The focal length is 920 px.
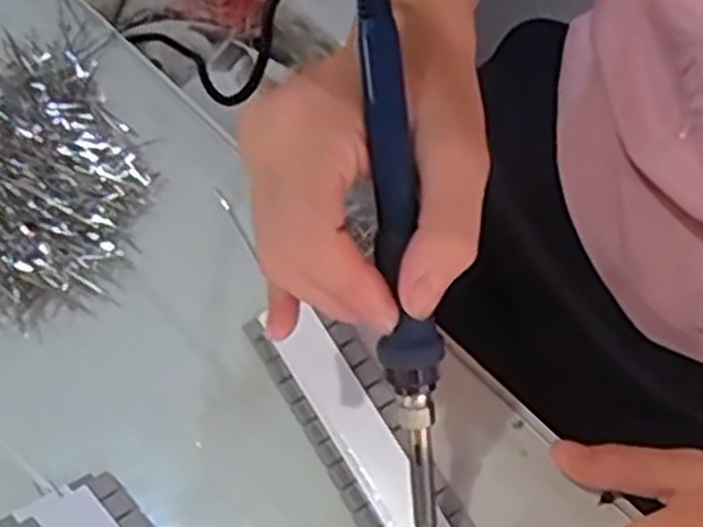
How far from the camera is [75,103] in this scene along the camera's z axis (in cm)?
45.7

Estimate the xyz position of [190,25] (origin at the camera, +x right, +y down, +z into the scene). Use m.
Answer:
(-0.148, -0.226, 0.957)

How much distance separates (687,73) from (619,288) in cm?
12.8

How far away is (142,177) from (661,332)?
0.834 ft

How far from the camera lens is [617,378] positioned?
477 mm

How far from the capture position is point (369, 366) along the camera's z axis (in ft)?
1.267

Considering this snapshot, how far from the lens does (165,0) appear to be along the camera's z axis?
983mm

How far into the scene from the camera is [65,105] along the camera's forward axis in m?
0.457

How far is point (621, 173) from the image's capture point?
441mm

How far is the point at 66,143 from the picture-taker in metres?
0.446

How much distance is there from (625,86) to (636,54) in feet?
0.051

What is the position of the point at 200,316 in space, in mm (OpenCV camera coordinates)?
(-62, 24, 407)

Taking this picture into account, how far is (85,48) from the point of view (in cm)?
47.3

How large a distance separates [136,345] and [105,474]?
0.190ft

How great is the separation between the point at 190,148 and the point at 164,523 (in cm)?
17.3

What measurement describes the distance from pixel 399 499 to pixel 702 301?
6.96 inches

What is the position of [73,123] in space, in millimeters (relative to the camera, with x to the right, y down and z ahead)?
(-123, -61, 452)

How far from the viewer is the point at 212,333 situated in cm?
40.2
